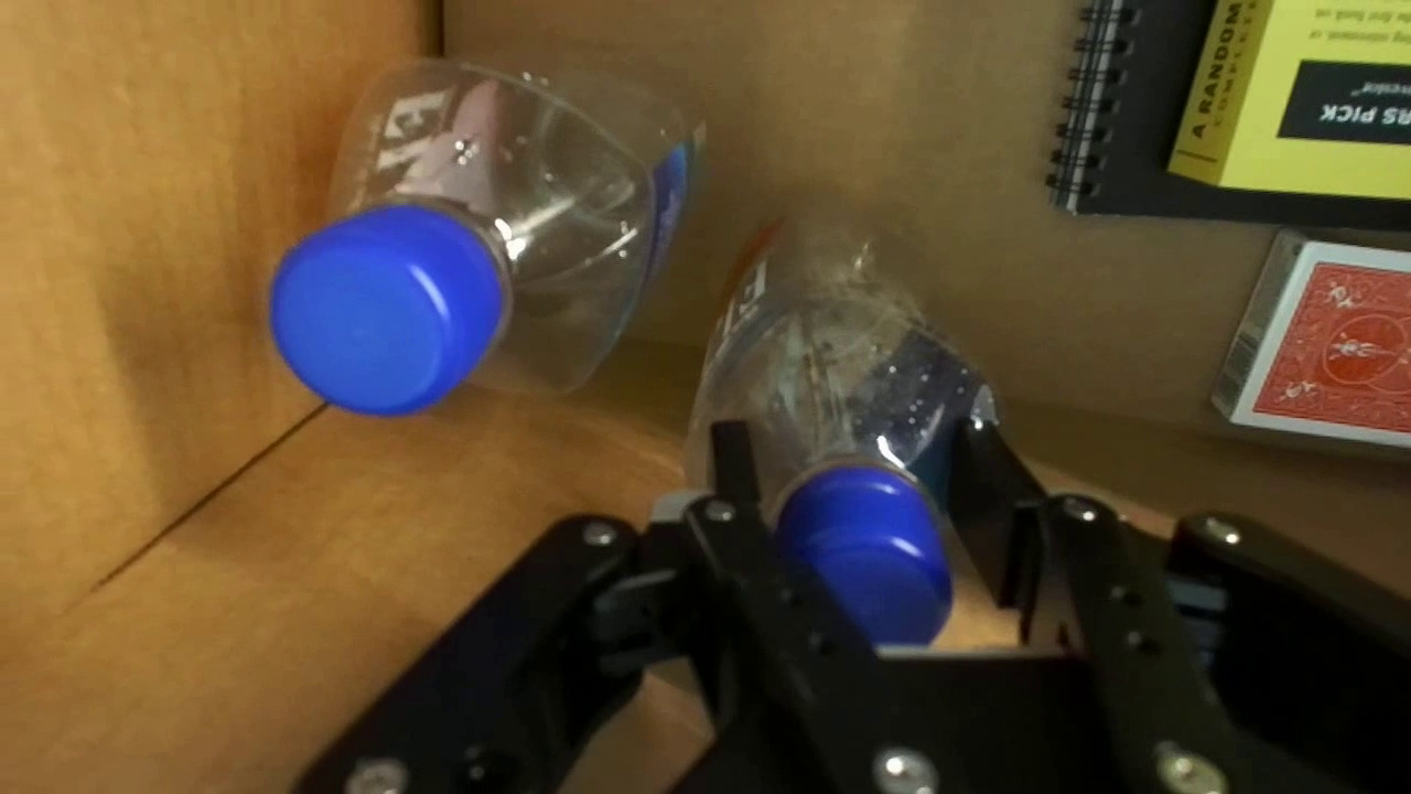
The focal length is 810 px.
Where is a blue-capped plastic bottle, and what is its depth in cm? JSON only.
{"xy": [472, 274], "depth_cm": 12.4}
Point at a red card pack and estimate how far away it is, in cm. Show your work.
Pixel: (1315, 378)
Endpoints: (1309, 433), (1338, 245)
Apparent size = √((1338 - 1309)² + (433 - 245)²) = 190 px
True size ≈ 6.5 cm
Depth = focal length × true size / apparent size = 810 × 6.5 / 190 = 27.7 cm
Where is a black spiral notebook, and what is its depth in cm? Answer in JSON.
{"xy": [1143, 34], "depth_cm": 24.1}
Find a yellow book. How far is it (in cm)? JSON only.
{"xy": [1295, 122], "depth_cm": 21.9}
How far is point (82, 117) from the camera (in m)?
0.140
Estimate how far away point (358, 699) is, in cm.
14.4
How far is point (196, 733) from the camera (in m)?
0.133
